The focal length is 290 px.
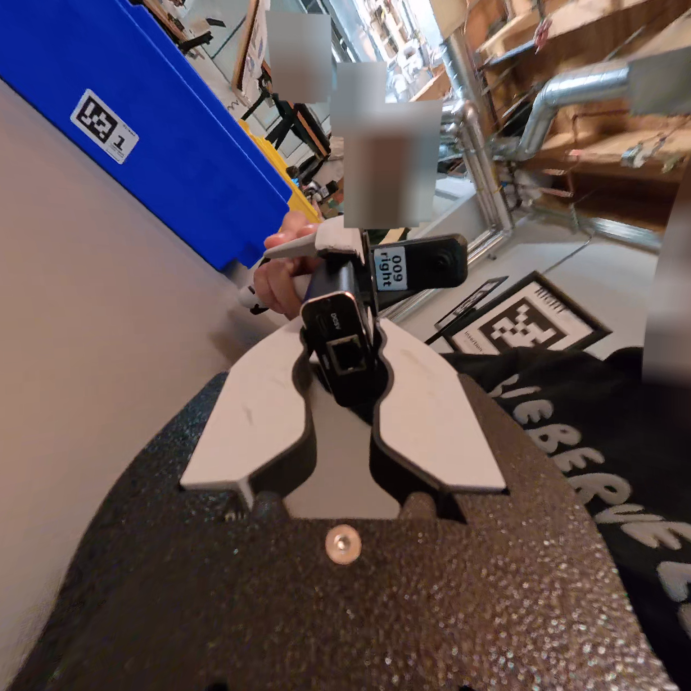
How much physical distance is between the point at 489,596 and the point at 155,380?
0.574ft

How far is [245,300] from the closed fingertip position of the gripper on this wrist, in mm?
161

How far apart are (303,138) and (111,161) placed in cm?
301.9

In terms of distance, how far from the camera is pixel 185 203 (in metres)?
0.267

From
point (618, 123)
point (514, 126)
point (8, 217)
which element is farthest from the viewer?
point (514, 126)

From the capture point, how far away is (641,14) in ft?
6.876

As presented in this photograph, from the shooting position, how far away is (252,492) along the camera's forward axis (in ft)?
0.204

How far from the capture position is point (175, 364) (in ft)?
0.595

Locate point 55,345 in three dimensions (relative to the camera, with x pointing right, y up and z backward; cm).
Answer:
(-13.1, 0.0, -13.1)

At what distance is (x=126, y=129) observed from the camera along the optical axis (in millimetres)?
234

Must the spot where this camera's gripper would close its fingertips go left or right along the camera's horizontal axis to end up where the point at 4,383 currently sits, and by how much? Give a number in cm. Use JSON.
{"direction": "left", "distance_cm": 12.6}

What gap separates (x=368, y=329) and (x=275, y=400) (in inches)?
2.00

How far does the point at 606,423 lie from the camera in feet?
1.123

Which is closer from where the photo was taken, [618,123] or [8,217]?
[8,217]

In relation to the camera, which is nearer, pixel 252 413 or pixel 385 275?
pixel 252 413

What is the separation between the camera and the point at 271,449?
69 millimetres

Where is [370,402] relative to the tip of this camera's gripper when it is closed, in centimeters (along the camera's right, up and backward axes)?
(3.3, -8.6, -23.8)

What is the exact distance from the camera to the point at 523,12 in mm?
2841

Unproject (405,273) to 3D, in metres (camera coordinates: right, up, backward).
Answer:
(0.055, 0.066, -0.266)

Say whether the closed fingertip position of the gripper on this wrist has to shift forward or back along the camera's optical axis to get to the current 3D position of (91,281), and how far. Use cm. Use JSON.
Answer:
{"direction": "forward", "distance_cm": 2.5}

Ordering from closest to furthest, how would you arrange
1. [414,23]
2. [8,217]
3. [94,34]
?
[8,217] < [94,34] < [414,23]

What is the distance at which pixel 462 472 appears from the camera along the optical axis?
0.064 meters

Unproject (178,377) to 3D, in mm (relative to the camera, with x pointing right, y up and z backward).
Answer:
(-102, -19, -177)

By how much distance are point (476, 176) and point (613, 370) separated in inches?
153.75

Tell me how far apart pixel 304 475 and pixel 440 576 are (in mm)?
38

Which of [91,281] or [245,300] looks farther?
[245,300]

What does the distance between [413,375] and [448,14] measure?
4.044 metres
